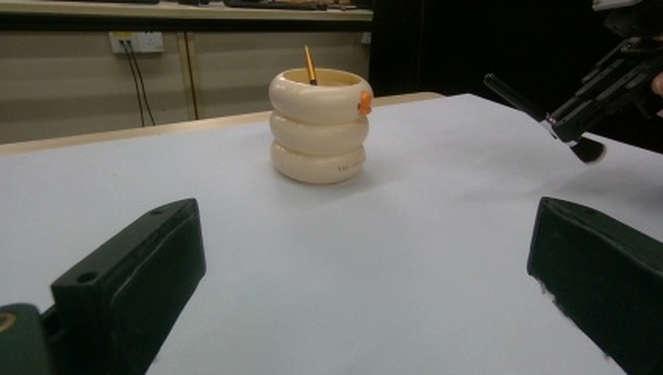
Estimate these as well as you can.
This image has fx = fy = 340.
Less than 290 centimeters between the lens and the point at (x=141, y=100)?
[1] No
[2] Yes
2
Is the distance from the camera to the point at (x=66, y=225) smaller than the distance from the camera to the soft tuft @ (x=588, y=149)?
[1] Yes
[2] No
1
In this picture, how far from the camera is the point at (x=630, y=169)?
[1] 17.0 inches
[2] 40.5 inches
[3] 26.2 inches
1
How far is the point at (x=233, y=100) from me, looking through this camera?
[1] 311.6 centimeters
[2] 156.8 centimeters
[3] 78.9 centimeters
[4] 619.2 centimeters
2
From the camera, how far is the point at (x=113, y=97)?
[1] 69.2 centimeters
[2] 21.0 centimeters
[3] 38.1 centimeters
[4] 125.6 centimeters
4
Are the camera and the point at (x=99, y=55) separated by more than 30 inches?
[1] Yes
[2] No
1
